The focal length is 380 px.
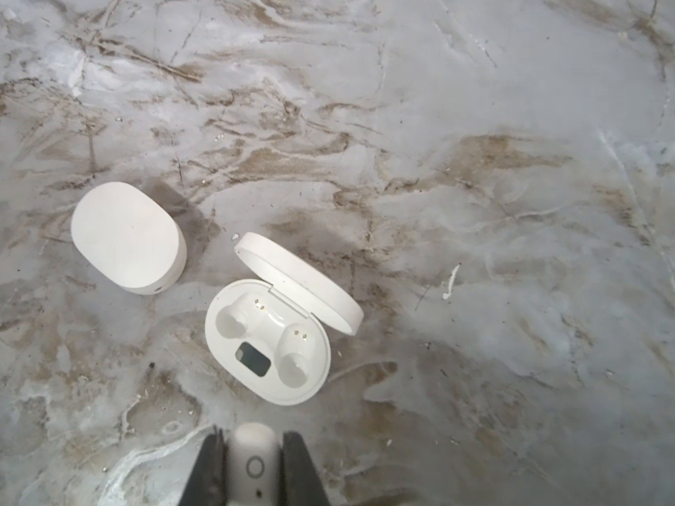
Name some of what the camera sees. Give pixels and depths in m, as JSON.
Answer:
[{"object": "marble tabletop", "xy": [545, 75], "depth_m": 0.251}, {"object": "open charging case", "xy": [268, 349], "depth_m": 0.170}, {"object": "white earbud", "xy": [251, 482], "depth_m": 0.086}]

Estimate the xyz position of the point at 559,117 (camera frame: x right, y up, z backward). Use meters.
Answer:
(0.119, 0.071, -0.243)

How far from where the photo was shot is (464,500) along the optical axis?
0.600ft

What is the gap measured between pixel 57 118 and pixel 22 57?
0.057 meters

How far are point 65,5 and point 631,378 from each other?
37.9cm

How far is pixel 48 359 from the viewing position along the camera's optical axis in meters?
0.169

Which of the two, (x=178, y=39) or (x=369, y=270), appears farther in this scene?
(x=178, y=39)

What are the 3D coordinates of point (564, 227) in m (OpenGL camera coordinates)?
(0.111, 0.013, -0.225)

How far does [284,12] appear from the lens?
0.244 m

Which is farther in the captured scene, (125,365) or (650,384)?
(650,384)

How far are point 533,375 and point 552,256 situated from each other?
56mm

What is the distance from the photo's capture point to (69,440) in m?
0.162

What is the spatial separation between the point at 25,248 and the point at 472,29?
292mm

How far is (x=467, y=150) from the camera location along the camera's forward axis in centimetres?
23.1

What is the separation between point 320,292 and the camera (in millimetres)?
144

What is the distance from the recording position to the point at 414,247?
211mm

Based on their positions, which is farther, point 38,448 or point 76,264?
point 76,264

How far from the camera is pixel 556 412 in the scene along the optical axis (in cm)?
19.8
